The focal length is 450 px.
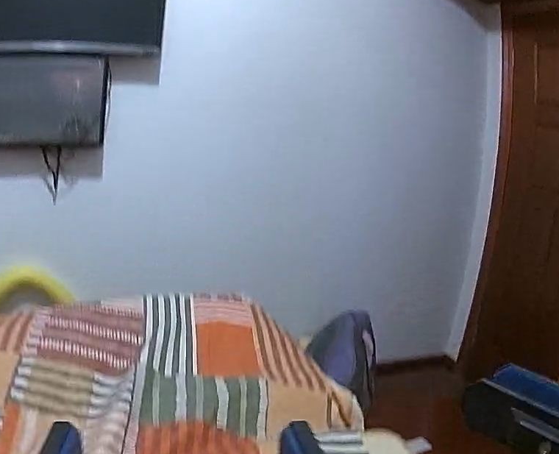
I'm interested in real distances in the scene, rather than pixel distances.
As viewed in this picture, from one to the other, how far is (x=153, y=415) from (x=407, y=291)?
1751 mm

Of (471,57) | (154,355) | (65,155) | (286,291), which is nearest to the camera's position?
(154,355)

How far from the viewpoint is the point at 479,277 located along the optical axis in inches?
88.02

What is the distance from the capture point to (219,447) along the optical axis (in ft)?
1.792

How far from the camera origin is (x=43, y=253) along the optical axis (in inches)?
52.50

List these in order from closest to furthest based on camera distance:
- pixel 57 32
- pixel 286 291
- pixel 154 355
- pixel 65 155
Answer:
pixel 154 355 < pixel 57 32 < pixel 65 155 < pixel 286 291

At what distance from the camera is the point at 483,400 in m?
0.145

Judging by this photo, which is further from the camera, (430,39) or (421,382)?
(421,382)

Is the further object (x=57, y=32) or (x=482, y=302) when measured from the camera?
(x=482, y=302)

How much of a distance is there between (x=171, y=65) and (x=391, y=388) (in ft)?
5.640

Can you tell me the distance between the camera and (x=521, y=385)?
16.5 cm

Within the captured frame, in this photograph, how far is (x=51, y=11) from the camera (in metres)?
1.163

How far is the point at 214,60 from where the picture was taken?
1.505 m

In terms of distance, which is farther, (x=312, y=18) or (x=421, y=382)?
(x=421, y=382)

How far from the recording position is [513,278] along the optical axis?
2.058m

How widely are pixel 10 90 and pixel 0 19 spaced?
244 millimetres

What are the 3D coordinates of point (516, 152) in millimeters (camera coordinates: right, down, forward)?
(1211, -421, 2056)

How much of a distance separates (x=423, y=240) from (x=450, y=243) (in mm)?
212

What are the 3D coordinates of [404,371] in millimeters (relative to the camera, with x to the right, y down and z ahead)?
(683, 719, 2237)

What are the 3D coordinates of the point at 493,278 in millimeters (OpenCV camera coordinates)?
(1126, 212, 2171)

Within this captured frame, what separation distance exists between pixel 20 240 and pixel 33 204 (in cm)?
12.4

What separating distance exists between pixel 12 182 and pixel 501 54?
233.5 centimetres

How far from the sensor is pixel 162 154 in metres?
1.475
